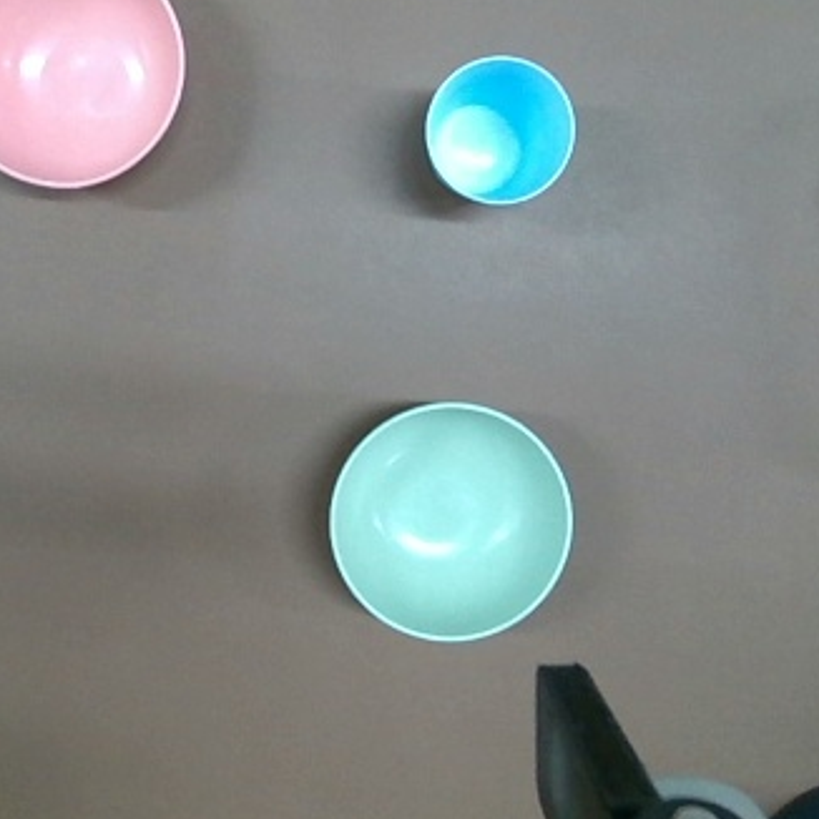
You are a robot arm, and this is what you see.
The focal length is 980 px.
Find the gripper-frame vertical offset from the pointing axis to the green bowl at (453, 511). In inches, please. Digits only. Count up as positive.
-3.9
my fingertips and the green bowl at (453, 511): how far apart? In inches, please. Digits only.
17.1
